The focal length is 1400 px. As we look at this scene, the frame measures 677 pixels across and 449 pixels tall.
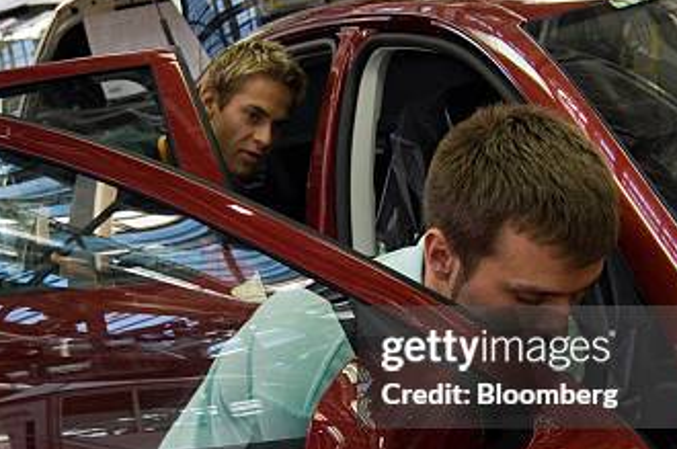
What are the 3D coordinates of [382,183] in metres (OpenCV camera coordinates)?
(0.10, -0.09, 3.06)

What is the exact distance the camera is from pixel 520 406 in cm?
155

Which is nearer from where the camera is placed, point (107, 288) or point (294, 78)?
point (107, 288)

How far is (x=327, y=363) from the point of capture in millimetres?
1620

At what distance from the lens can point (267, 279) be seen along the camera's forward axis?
5.40 ft

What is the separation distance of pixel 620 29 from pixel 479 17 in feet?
0.74

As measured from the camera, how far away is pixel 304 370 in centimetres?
162

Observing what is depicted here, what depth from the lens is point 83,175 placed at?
170 centimetres

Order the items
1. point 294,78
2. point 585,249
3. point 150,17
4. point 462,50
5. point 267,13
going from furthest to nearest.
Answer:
1. point 150,17
2. point 267,13
3. point 294,78
4. point 462,50
5. point 585,249

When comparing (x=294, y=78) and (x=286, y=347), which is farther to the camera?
(x=294, y=78)

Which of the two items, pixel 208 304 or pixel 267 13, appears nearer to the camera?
pixel 208 304

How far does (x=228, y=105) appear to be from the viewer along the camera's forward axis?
311 cm

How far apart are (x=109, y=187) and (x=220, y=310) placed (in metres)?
0.20

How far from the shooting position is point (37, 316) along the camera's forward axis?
1723 millimetres

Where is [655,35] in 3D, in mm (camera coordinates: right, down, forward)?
(495, -296, 2240)

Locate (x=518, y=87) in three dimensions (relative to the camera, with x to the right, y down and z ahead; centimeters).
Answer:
(27, -21, 214)

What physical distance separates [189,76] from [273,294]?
1368 mm

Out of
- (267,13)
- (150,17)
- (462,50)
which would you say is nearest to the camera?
(462,50)

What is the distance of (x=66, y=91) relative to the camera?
2884 mm

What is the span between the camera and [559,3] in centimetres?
235

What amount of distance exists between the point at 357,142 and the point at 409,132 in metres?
0.14

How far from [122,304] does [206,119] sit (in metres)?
1.23

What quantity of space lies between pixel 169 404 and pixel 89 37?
5.96 meters
